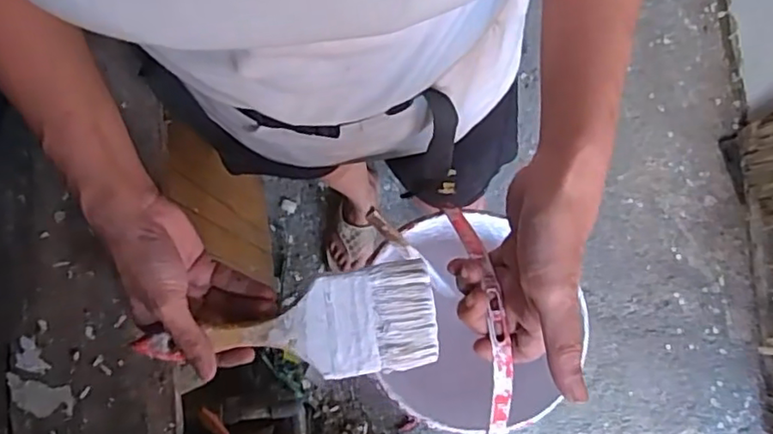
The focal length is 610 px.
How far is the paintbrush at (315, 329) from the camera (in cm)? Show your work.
Opposite edges: (135, 349), (432, 288)
Physical size parallel to the image plane: about 21.2 cm
Size in the image = sqrt((432 - 135)^2 + (349 - 288)^2) = 303 px
Depth = focal length * physical size / size in the image = 610 * 21.2 / 303 = 42.7 cm
